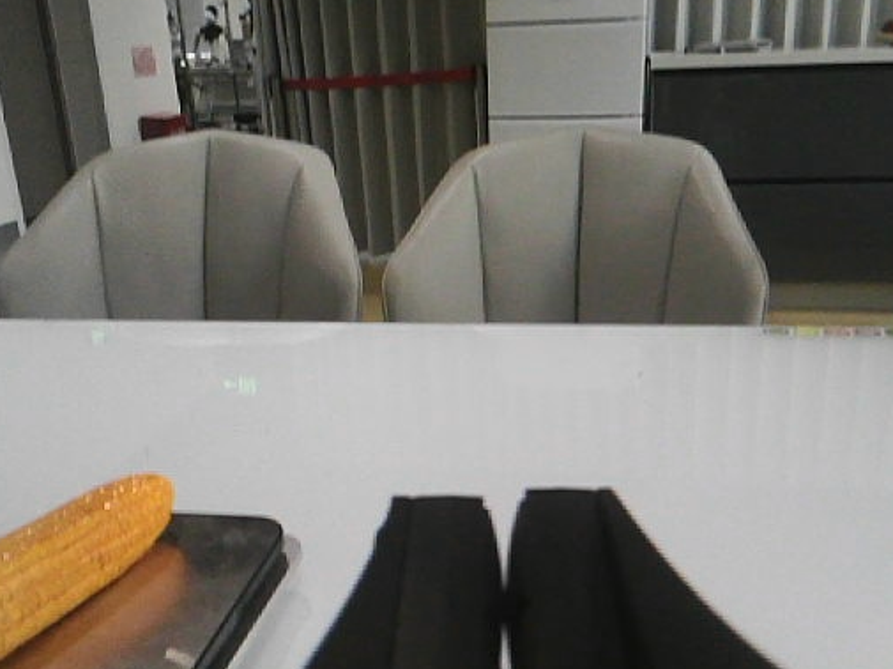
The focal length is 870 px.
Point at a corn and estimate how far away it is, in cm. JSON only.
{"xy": [18, 583], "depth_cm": 37.2}
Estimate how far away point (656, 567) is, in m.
0.096
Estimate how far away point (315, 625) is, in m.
0.444
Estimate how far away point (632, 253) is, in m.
1.146
